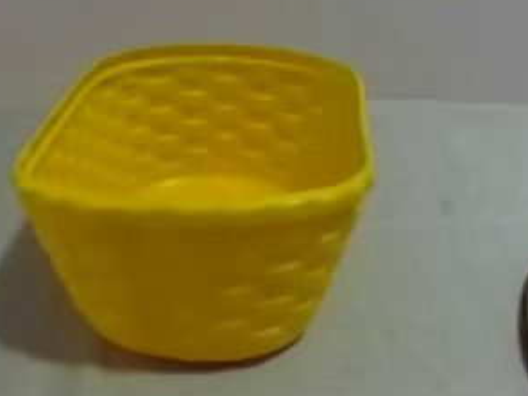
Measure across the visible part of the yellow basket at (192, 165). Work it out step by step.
Physical size ≈ 16.9 cm
Edges: (22, 202), (360, 202)
Size in the image = 360 − 22 = 338 px
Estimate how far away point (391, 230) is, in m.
0.497
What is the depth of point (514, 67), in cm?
65.5
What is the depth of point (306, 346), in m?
0.406
